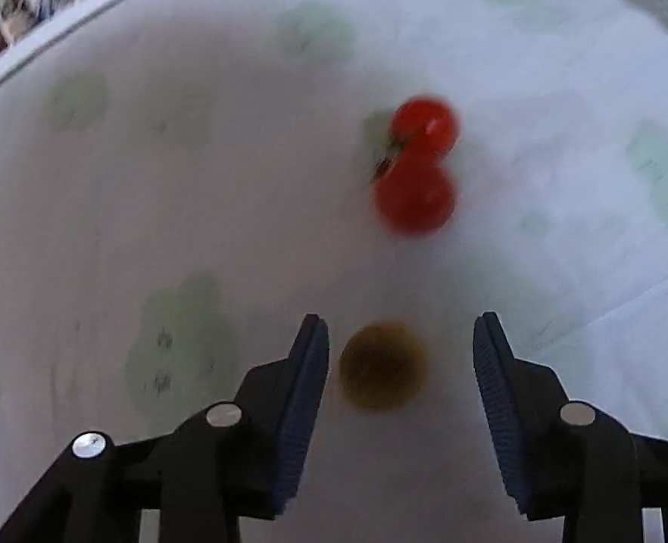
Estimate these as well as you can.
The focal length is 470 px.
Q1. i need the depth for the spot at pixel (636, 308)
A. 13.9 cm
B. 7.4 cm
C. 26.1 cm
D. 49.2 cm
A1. A

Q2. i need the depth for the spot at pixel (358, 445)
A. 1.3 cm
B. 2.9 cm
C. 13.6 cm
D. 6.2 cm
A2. C

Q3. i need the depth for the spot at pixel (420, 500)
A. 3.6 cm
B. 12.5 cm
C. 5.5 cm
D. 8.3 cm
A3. B

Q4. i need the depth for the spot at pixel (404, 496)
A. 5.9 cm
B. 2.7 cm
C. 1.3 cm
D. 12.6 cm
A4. D

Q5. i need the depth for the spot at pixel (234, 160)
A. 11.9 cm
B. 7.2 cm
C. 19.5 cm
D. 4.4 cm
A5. C

